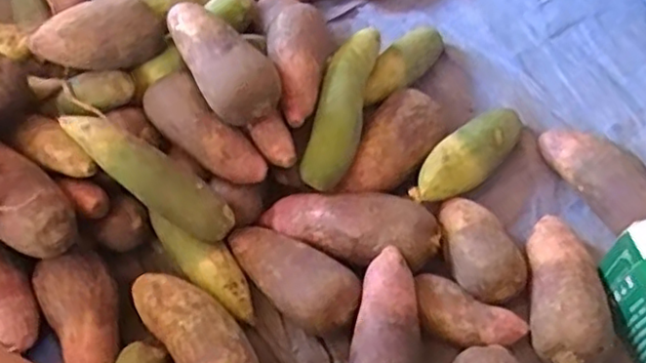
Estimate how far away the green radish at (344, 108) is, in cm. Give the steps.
Edges: (364, 28), (319, 191)
Real span ≈ 19.9 cm
Apparent span = √((364 - 319)² + (191 - 28)²) = 169 px
Focal length ≈ 660 px
Distance from the camera = focal length × real span / apparent span = 660 × 19.9 / 169 = 77.7 cm
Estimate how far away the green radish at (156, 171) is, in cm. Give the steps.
Edges: (62, 115), (229, 232)
Real span ≈ 22.0 cm
Apparent span = √((229 - 62)² + (232 - 115)²) = 204 px
Distance from the camera = focal length × real span / apparent span = 660 × 22.0 / 204 = 71.2 cm
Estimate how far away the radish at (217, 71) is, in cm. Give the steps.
Edges: (183, 2), (252, 122)
Real span ≈ 14.9 cm
Apparent span = √((252 - 183)² + (122 - 2)²) = 138 px
Distance from the camera = focal length × real span / apparent span = 660 × 14.9 / 138 = 71.3 cm
